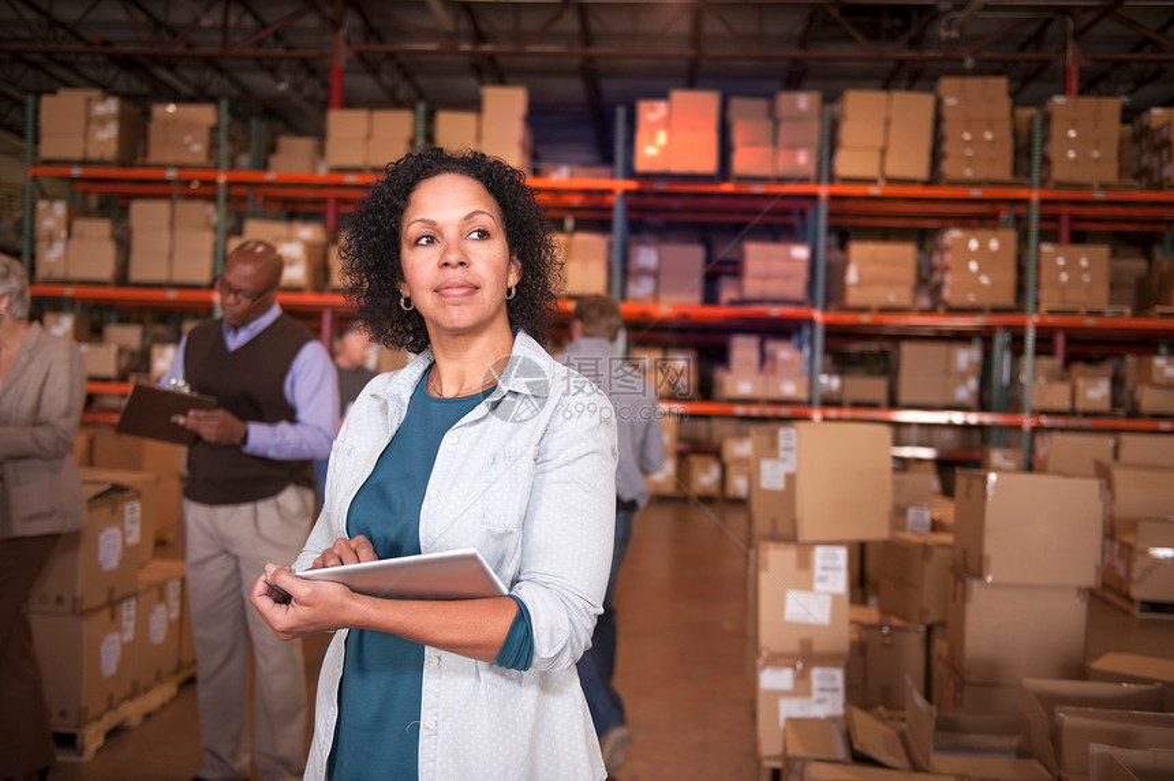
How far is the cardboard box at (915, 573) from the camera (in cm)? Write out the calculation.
Edges: (915, 533), (915, 623)
True size ≈ 34.6 cm
Size in pixels = 623 − 533 = 90 px
Focal length ≈ 760 px
Distance from the camera = focal length × true size ÷ size in pixels = 760 × 34.6 ÷ 90 = 292.2 cm
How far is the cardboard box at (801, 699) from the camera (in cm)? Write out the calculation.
Edges: (768, 654), (768, 759)
True size ≈ 33.1 cm
Size in pixels = 759 − 654 = 105 px
Distance from the camera = focal length × true size ÷ size in pixels = 760 × 33.1 ÷ 105 = 239.6 cm
